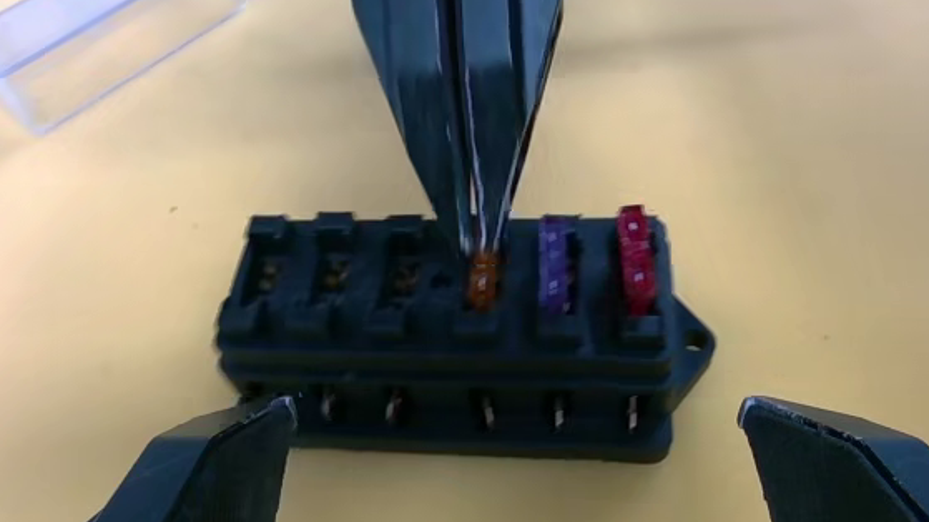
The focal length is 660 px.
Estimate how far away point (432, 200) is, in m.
0.114
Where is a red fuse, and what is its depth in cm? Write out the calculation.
Location: (638, 261)
Opposite edges: (631, 205), (643, 314)
Span in pixels = sqrt((643 - 631)**2 + (314 - 205)**2) = 110 px
Physical span ~ 2.1 cm
Depth = focal length * physical span / span in pixels = 660 * 2.1 / 110 = 12.6 cm
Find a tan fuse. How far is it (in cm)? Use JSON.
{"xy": [486, 278], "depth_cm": 12.1}
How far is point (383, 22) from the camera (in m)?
0.106
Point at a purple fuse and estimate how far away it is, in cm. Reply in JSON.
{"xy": [560, 255], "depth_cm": 12.5}
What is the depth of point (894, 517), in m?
0.065
